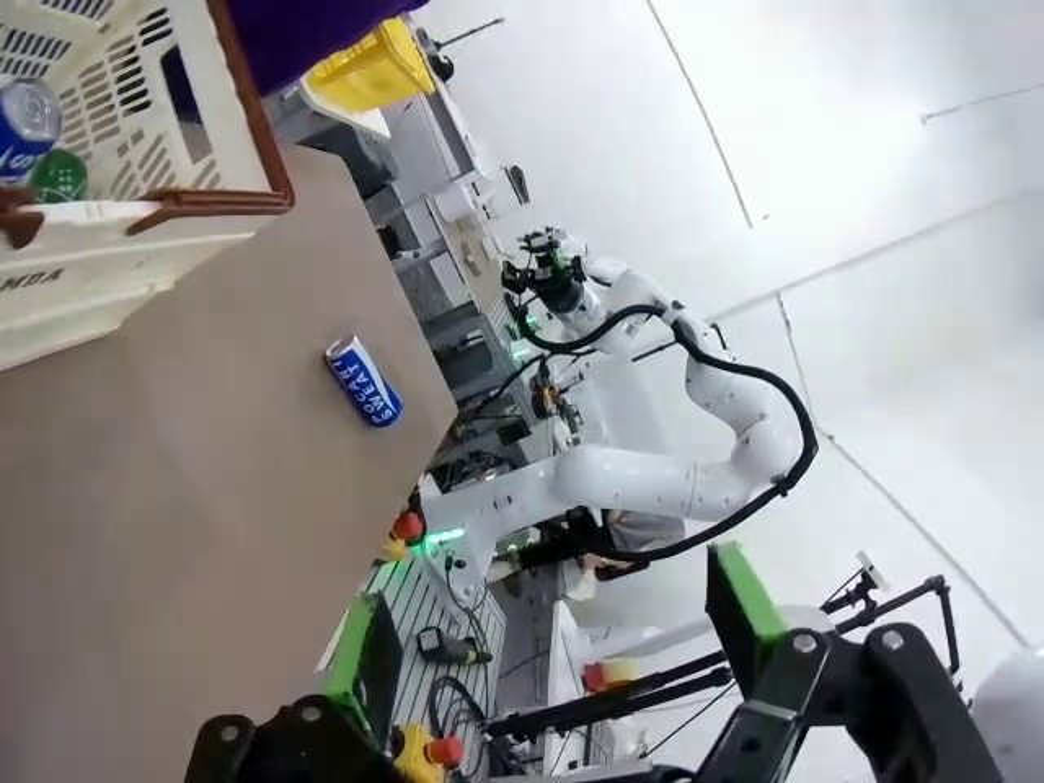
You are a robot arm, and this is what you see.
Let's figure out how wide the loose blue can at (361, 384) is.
0.056m
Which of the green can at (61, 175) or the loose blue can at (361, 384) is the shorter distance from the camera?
the green can
